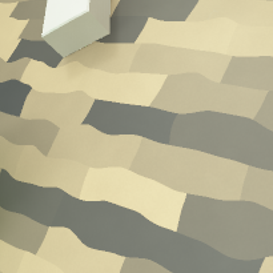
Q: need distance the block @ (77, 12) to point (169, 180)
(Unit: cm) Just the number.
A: 9.0
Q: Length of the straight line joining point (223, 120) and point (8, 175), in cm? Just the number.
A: 10.3
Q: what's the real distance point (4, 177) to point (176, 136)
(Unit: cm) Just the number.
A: 8.8
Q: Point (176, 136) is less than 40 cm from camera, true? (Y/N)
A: Y
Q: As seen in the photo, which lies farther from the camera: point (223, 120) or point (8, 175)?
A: point (8, 175)
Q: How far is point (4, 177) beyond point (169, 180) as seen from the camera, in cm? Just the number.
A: 5.2
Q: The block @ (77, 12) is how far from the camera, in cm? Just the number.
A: 20.8
